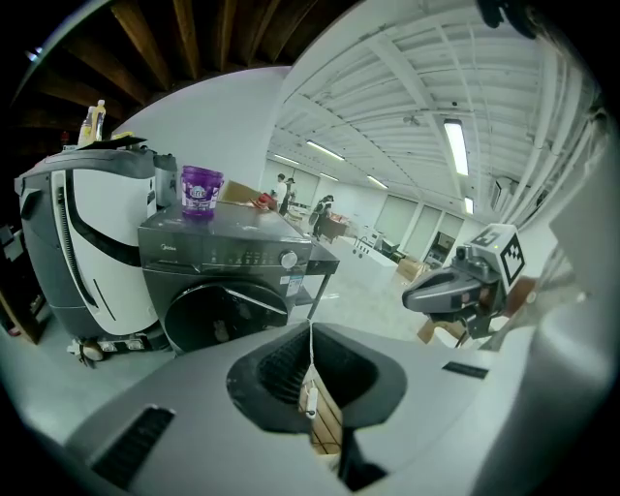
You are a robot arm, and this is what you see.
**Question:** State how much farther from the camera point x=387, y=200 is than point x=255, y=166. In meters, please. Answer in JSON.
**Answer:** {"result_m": 3.98}

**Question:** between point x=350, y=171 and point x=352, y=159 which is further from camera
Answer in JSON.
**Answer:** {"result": "point x=350, y=171"}

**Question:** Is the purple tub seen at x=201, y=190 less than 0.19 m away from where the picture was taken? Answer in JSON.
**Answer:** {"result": false}

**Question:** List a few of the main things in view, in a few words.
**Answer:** washing machine, purple container, grey and white machine, robotic gripper, ceiling lights, people

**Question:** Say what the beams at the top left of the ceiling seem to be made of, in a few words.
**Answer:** Brown wood

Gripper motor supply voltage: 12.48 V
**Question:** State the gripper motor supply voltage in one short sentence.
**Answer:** The gripper motor supply voltage is 12.48 V.

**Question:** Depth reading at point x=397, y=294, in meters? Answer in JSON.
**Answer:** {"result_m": 2.93}

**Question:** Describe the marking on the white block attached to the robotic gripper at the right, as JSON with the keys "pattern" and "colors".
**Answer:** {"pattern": "square fiducial-style marker", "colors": ["black", "white"]}

